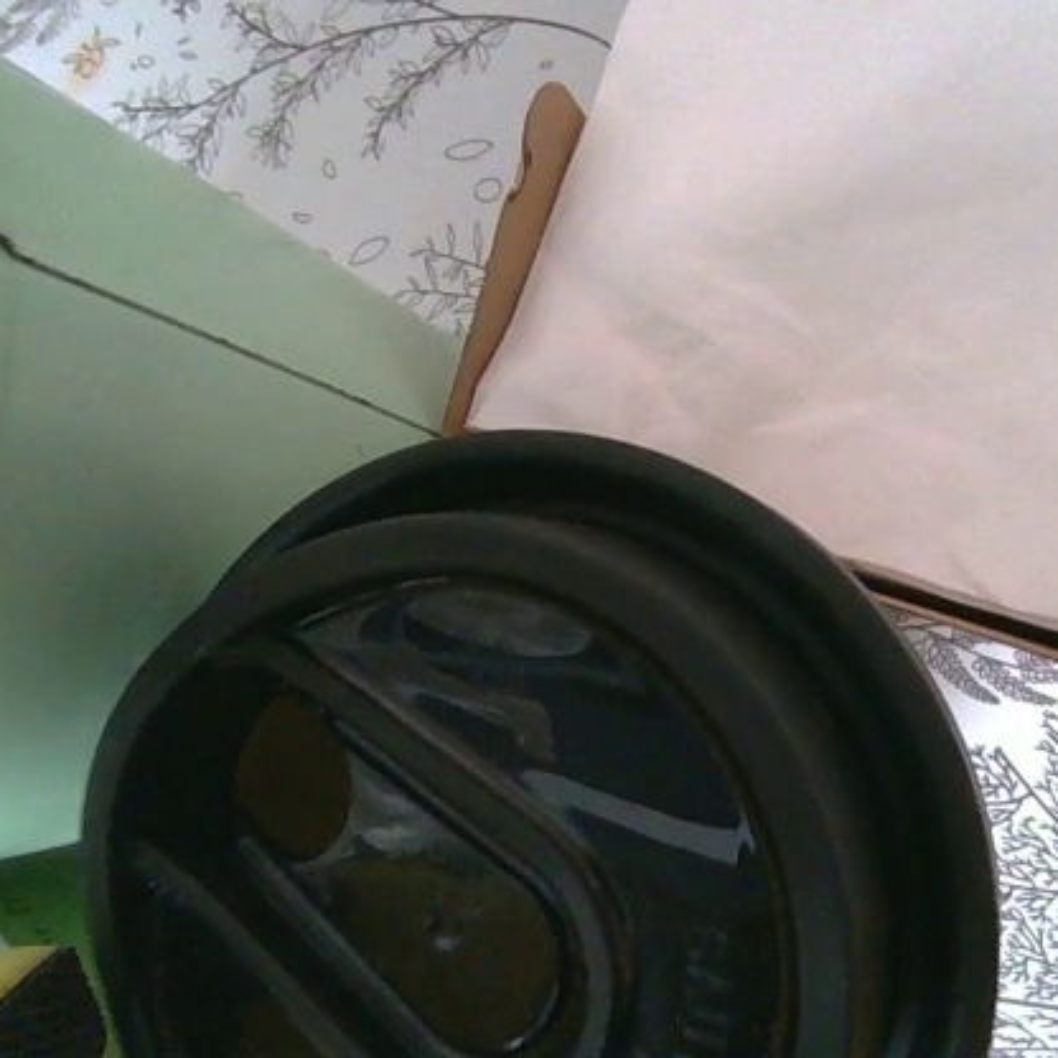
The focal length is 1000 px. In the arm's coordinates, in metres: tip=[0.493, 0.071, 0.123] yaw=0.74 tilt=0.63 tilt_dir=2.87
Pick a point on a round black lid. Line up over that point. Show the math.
Round black lid: at (542, 843)
Spot straight below the gripper: (584, 988)
Offset right in the image ≈ 0.004 m
Offset up in the image ≈ 0.016 m
Image right, in the arm's axes = (cos(yaw), sin(yaw)) = (cos(0.74), sin(0.74)) = (0.738, 0.674)
Image up, in the arm's axes = (-sin(yaw), cos(yaw)) = (-0.674, 0.738)
Move = offset right × image right + offset up × image up = 0.004 × (0.738, 0.674) + 0.016 × (-0.674, 0.738) = (-0.008, 0.015) m
New position = tip + move = (0.493, 0.071) + (-0.008, 0.015) = (0.485, 0.086) m
Distance to move = √((-0.008)² + 0.015²) = 0.017 m
Lined up already (within 0.02 m)? 0.017 < 0.02, so yes
